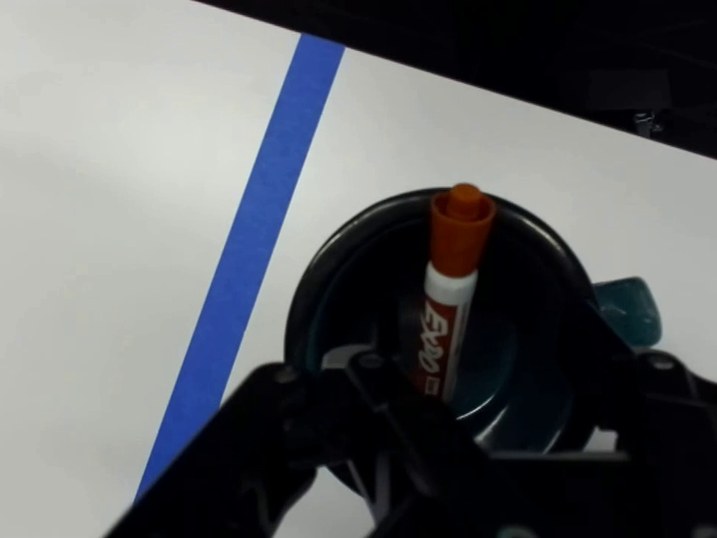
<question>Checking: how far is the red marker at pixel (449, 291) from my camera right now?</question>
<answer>0.178 m</answer>
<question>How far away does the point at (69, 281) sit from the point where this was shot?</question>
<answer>0.279 m</answer>
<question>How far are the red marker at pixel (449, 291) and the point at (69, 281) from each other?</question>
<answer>0.201 m</answer>
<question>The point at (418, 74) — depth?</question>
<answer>0.275 m</answer>
